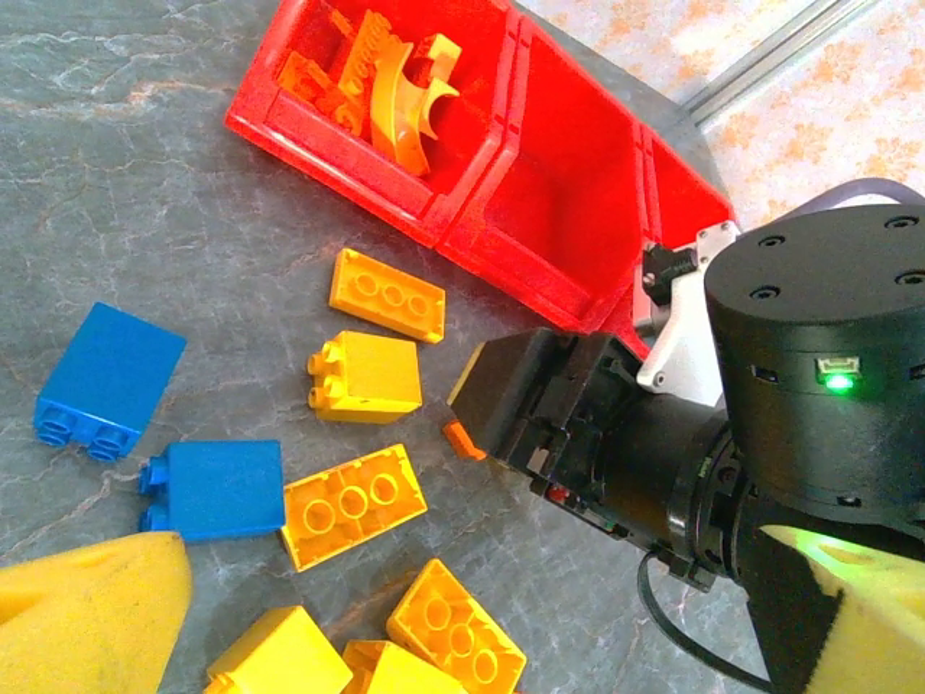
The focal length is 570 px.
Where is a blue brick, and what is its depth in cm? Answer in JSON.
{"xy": [97, 401], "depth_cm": 18.1}
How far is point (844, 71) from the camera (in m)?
0.667
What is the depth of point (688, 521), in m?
0.181
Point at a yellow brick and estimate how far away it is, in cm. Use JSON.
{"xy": [370, 289], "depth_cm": 29.6}
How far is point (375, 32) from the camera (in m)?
0.344
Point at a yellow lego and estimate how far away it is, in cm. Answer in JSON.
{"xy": [357, 499], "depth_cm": 23.6}
